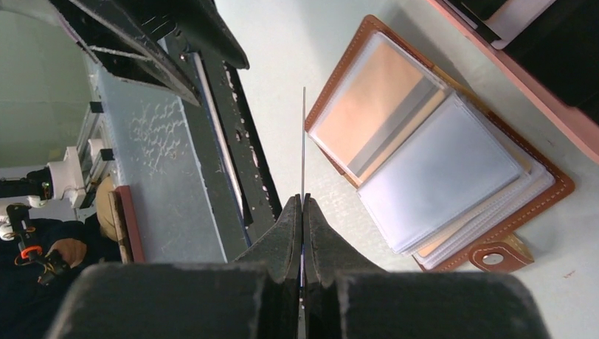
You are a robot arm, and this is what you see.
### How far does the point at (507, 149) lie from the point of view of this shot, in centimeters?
Approximately 16.3 centimeters.

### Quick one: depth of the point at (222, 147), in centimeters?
Approximately 39.5 centimeters.

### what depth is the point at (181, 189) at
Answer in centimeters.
Close to 49.1 centimeters.

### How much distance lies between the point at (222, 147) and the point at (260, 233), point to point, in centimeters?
It comes to 11.7 centimeters.

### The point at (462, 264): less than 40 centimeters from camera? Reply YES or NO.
YES

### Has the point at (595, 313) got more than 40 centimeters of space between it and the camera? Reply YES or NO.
NO

